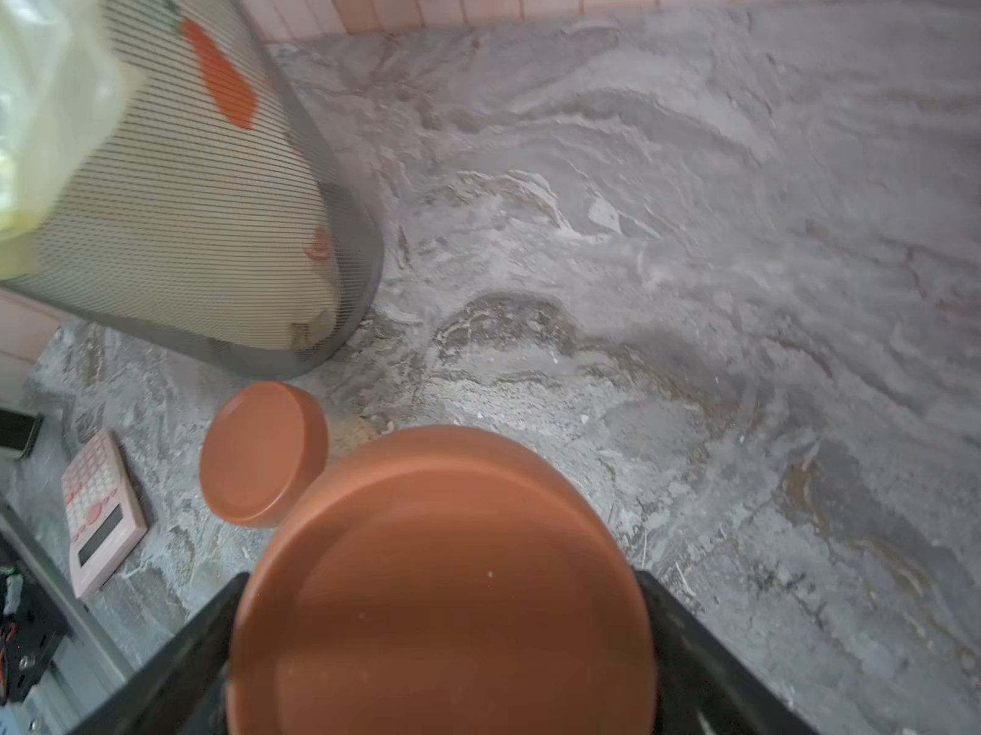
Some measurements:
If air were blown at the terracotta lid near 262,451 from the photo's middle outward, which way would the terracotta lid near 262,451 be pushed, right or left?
left
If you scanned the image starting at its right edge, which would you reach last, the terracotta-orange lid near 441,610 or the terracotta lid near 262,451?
the terracotta lid
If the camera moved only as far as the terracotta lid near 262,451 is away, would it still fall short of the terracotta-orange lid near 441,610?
no
